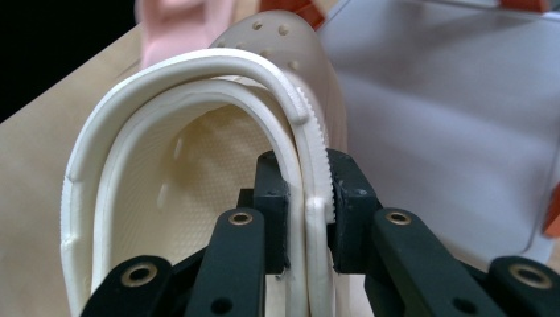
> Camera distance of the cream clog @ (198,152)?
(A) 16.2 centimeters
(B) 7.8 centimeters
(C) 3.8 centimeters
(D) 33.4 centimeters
A
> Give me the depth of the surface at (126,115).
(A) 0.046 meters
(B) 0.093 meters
B
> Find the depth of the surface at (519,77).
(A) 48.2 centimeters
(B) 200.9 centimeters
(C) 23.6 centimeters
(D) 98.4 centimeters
C
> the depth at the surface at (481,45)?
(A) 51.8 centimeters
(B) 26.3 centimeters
B
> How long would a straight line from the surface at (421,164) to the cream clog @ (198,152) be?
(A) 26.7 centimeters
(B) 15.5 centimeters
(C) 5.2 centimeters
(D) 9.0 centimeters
B
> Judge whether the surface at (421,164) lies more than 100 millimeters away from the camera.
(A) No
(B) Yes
B
